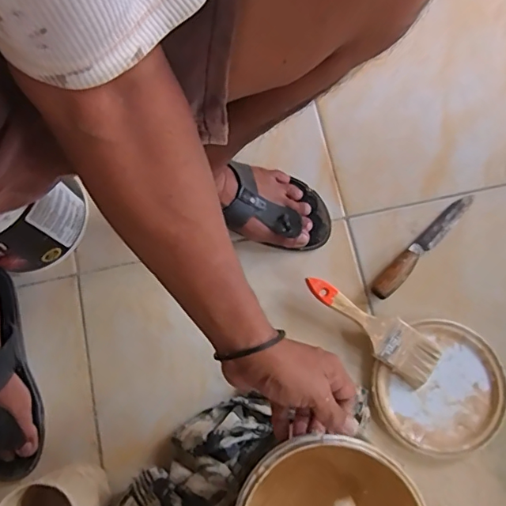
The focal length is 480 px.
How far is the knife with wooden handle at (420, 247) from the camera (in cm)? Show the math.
Edges: (473, 196), (374, 295)
Actual size: about 20.4 cm
Apparent size = sqrt((473 - 374)^2 + (295 - 196)^2) = 140 px
Depth = focal length * actual size / apparent size = 480 * 20.4 / 140 = 69.9 cm
